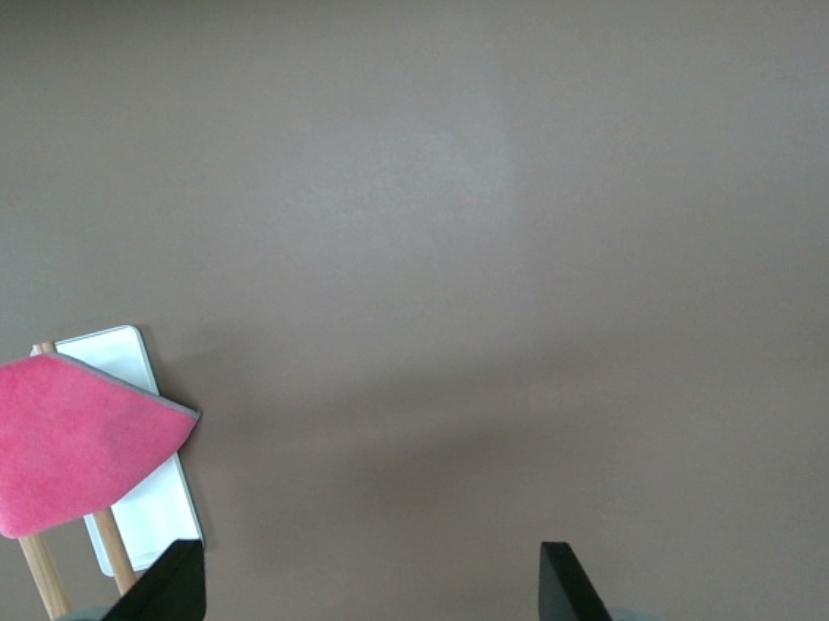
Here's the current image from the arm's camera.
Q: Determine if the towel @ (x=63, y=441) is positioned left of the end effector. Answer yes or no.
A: yes
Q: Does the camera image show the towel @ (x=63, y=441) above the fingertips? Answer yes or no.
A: yes
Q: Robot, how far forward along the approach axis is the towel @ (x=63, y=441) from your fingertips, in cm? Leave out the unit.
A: 27.6
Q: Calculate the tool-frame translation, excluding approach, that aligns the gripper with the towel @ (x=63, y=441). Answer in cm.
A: left 26.5 / down 4.4
